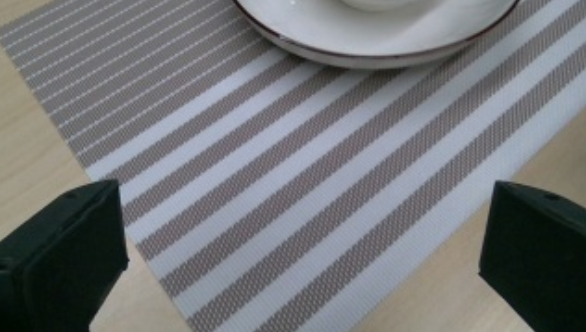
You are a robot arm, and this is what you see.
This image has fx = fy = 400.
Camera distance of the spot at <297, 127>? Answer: 8.9 in
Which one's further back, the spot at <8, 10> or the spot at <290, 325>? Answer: The spot at <8, 10>
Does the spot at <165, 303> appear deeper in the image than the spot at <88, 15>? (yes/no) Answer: No
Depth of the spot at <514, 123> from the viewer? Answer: 8.8 in
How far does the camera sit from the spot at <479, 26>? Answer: 9.1 in
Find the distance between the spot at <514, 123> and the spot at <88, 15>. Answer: 11.1 in
